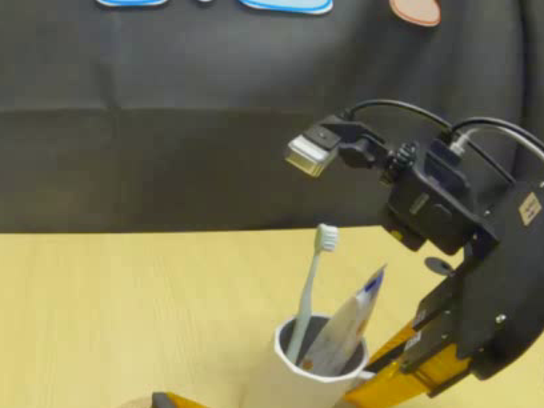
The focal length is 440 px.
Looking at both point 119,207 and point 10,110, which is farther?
point 119,207

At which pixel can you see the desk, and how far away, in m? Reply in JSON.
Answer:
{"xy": [6, 323], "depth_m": 0.417}

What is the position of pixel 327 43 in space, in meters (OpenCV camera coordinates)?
(0.140, -0.343, 0.796)

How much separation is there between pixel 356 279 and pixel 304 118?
34.7cm

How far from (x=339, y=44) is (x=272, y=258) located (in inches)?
18.96

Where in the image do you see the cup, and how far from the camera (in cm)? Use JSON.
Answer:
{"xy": [295, 400], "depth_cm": 34.2}

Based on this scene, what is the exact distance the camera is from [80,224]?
71.3 cm

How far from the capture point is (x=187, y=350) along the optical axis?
46.4 centimetres

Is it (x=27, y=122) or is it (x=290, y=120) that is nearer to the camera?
(x=27, y=122)

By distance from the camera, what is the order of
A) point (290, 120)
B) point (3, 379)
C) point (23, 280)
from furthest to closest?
1. point (290, 120)
2. point (23, 280)
3. point (3, 379)

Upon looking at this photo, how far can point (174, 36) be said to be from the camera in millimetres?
669

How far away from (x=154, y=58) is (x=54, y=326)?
1.671 ft

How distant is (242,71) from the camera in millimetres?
741

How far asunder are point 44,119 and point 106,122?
106 mm

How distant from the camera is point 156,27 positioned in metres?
0.651

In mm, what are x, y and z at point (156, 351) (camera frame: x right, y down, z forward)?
(-120, 191, 449)

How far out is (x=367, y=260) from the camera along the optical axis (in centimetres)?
78.3

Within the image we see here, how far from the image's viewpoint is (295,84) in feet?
2.606

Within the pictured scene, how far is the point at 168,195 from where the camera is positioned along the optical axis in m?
0.763
